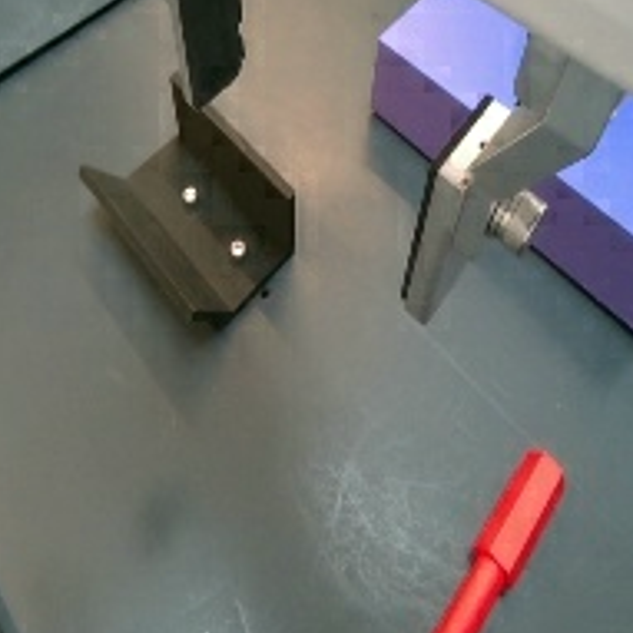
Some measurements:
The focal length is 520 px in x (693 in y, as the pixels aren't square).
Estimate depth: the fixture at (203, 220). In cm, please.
That's 35.5 centimetres.
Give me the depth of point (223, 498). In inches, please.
Maybe 11.4 inches.
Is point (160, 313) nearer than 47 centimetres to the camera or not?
yep
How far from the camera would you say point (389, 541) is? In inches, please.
Roughly 11.3 inches from the viewpoint.
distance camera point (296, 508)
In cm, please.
Close to 29.0 centimetres.
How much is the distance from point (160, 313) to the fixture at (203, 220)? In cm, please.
~5.8 centimetres
